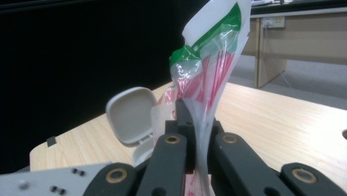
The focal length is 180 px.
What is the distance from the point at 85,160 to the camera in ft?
1.311

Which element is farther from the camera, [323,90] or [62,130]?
[323,90]

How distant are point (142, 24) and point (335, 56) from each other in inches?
59.38

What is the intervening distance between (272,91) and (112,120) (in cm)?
189.1

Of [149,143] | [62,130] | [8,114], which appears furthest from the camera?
[62,130]

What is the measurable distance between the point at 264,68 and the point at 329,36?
54.9cm

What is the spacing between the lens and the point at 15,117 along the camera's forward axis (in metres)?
0.520

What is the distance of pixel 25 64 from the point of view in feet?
1.643

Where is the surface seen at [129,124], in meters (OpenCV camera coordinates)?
(-0.062, 0.038, 0.255)

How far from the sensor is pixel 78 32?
550 mm

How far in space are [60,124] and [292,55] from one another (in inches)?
68.50

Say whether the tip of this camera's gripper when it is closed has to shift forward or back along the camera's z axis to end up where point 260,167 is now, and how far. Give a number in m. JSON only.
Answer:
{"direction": "back", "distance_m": 0.057}

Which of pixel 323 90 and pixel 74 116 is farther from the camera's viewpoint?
pixel 323 90

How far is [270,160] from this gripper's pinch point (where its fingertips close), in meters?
0.283

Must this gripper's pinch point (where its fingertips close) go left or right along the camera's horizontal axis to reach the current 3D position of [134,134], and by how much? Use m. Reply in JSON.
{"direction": "left", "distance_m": 0.066}

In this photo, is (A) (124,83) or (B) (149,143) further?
(A) (124,83)

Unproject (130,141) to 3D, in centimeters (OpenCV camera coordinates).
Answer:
(-6.1, 6.3, 25.6)

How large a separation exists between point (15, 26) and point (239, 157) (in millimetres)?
642

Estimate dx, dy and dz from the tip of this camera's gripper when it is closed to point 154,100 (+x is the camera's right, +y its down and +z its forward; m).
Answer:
(-0.038, -0.002, 0.157)

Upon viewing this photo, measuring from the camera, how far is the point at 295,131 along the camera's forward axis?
0.368m

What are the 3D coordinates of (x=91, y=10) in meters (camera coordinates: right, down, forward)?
(-0.256, -0.278, 0.558)

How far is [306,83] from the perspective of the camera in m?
1.789

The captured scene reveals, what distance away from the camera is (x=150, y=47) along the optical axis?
68.9cm

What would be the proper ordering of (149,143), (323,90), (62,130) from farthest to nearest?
(323,90) > (62,130) > (149,143)

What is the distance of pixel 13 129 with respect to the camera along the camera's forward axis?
0.523 meters

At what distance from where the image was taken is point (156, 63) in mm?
720

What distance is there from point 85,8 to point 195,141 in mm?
622
